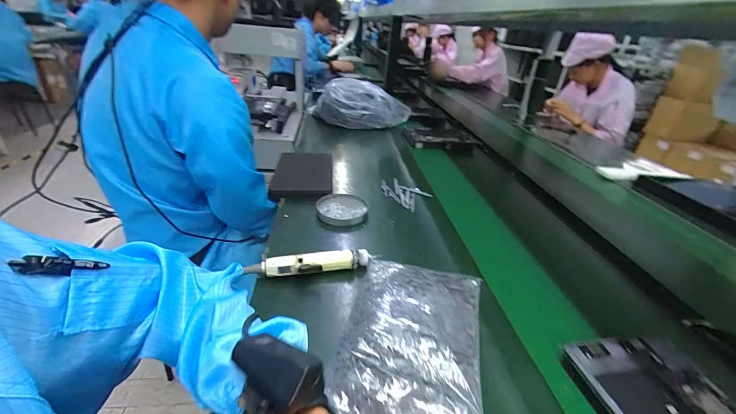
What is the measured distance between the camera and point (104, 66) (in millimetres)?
562

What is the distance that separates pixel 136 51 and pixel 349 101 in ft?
2.42

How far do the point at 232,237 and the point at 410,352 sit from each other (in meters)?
0.56

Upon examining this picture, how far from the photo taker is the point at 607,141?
191.6 centimetres

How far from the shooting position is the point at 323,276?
0.57 m

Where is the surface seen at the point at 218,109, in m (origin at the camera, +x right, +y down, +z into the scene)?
(-0.284, -0.185, 0.602)

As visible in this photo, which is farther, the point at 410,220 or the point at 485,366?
the point at 410,220

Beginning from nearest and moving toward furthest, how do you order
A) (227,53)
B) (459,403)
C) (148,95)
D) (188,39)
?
1. (459,403)
2. (148,95)
3. (188,39)
4. (227,53)

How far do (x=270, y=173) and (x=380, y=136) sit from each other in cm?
48.0

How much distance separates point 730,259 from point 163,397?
1710 mm

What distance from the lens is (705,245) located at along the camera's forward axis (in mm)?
869

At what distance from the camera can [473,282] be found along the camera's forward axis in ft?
1.73

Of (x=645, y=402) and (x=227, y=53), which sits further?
(x=227, y=53)

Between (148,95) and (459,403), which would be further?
(148,95)

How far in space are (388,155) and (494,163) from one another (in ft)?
1.28

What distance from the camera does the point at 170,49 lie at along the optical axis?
591 millimetres

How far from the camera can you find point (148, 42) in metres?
0.59

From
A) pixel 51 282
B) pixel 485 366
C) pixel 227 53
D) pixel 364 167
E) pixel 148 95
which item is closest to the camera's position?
pixel 51 282

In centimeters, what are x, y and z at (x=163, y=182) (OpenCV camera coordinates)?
(-42.0, -5.1, 65.2)

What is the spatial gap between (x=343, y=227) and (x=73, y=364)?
0.49 meters

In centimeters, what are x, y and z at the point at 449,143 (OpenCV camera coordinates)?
(30.8, -24.2, 120.4)

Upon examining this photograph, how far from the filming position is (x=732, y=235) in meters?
0.81

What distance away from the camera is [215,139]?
61.3 centimetres
